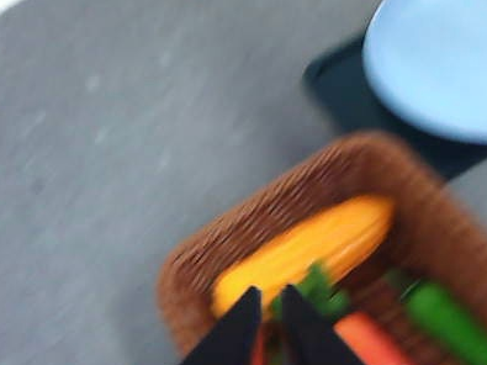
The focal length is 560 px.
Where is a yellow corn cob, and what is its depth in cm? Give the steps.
Location: (340, 236)
Edges: (213, 307), (394, 211)
Apparent span = sqrt((394 - 213)^2 + (307 - 211)^2) = 205 px
True span ≈ 14.2 cm
Depth = focal length * true span / apparent span = 560 * 14.2 / 205 = 38.8 cm
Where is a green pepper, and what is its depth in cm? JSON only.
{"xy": [433, 310], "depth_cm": 34.4}
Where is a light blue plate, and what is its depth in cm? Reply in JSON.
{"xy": [466, 57], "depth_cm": 48.1}
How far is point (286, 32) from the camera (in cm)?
55.6
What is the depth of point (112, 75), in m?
0.594
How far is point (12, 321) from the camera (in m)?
0.478
